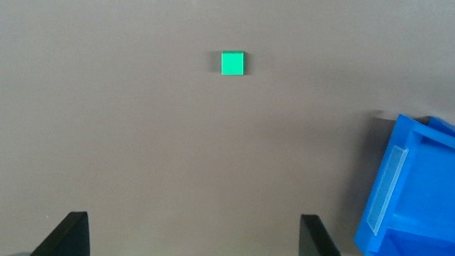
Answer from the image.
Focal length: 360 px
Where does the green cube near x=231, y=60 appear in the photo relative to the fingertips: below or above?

above

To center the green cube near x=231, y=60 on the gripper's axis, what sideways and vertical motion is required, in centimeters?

3.2 to the right; 9.2 up

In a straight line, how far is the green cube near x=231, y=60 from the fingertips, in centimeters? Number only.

42.8

